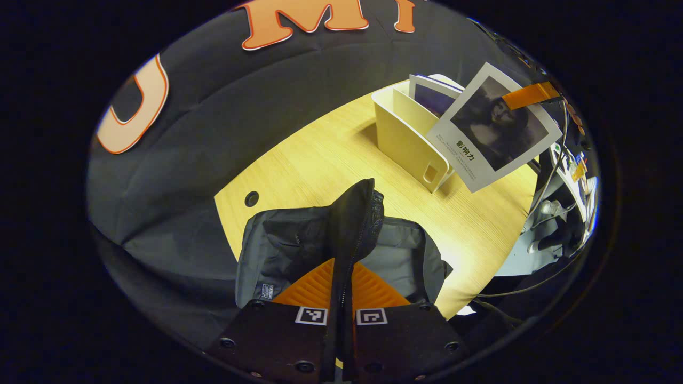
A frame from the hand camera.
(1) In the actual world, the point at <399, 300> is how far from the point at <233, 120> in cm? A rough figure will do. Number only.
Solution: 53
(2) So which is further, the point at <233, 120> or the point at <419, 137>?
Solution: point at <233, 120>
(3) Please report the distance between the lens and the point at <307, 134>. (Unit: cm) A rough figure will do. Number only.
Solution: 57
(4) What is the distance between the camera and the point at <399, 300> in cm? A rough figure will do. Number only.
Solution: 8
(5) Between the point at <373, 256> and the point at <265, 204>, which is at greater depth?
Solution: point at <265, 204>
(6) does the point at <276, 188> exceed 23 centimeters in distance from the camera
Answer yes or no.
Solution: Yes.
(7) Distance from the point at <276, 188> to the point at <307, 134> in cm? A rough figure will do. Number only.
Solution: 25
